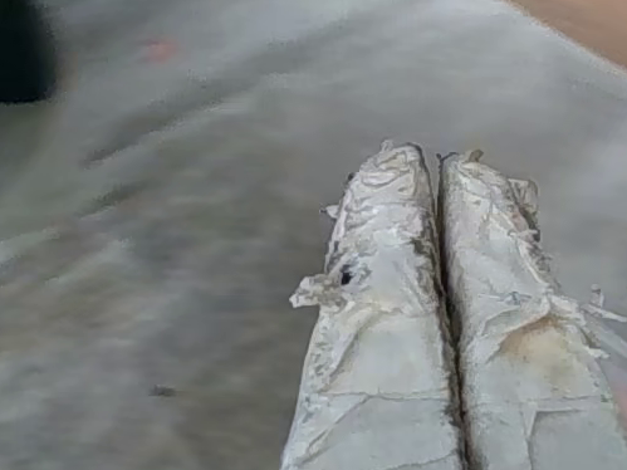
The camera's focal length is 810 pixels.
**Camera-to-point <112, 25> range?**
About 1385mm

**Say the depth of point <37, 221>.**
About 1067mm

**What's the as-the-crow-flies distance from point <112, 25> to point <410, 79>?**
About 536mm

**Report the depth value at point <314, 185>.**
About 1053mm

